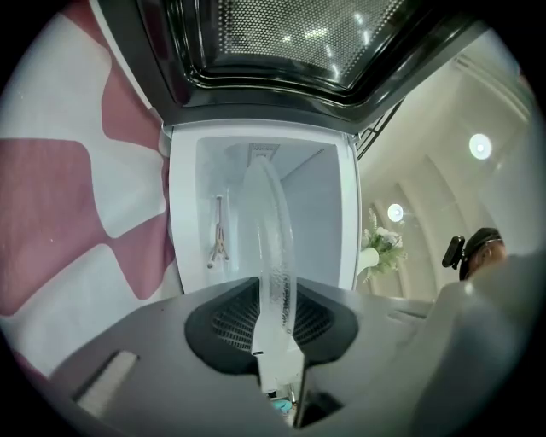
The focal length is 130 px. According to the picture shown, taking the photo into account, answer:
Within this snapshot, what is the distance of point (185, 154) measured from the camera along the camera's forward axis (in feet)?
0.373

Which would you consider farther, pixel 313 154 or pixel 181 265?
pixel 313 154

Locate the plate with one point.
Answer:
(269,248)

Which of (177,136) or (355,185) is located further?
(355,185)

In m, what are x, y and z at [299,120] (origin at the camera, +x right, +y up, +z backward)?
(0.031, 0.107, -0.121)

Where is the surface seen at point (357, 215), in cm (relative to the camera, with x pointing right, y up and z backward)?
(11.9, 0.2, -16.0)

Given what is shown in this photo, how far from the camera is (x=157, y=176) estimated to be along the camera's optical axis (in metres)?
0.109

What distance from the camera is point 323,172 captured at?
0.186 metres

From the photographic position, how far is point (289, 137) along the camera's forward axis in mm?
137

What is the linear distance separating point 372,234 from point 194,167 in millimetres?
472

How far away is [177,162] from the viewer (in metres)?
0.112

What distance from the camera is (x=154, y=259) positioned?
0.323 ft

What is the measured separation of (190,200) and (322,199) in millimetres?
183

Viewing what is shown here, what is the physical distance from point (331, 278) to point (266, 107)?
238mm

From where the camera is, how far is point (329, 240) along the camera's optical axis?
18.5cm

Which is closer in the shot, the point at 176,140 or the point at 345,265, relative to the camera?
the point at 176,140

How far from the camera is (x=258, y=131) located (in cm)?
12.8

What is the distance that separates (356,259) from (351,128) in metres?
0.177
